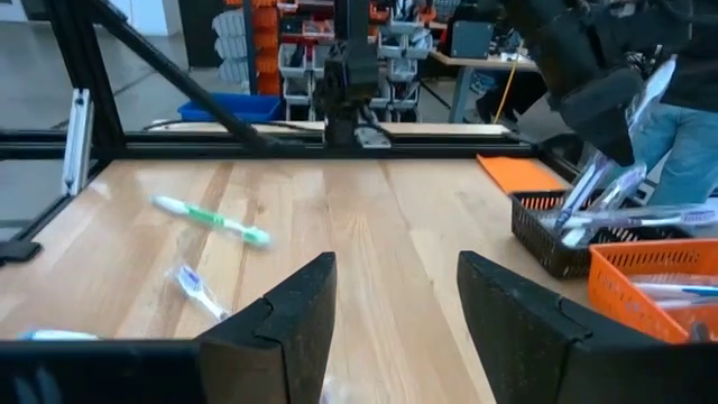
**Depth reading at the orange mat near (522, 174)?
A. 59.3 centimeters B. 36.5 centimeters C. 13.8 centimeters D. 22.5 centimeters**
A.

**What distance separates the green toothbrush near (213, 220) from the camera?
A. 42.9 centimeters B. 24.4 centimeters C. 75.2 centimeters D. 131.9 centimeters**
A.

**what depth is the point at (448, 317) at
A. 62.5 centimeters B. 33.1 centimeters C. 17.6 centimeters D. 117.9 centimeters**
B.

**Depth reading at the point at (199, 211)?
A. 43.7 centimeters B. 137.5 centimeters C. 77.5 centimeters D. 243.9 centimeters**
A.

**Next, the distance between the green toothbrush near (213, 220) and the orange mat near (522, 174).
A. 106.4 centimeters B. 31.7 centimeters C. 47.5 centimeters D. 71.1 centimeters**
C.

